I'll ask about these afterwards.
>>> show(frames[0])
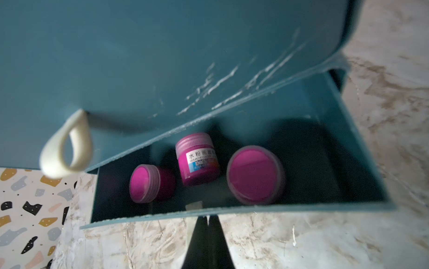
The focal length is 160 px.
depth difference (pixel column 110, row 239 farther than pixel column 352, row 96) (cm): 15.3
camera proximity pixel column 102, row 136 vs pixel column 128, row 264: pixel column 102, row 136
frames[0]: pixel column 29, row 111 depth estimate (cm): 5.4
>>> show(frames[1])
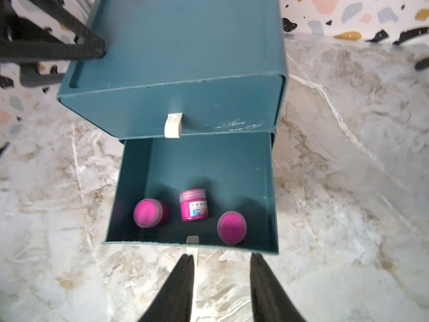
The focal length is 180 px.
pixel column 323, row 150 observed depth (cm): 31.2
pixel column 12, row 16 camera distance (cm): 12.6
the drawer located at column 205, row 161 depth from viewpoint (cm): 26.7
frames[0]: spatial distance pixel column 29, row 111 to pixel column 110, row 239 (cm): 38.5
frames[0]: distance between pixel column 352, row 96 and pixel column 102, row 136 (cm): 23.1
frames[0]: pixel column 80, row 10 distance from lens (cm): 3.1
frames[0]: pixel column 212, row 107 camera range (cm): 6.6
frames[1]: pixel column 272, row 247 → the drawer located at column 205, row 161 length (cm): 13.6
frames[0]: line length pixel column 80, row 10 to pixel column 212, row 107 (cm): 4.6
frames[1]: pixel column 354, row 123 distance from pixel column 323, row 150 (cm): 7.5
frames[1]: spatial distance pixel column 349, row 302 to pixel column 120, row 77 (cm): 37.1
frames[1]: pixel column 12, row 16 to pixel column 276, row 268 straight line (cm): 36.5
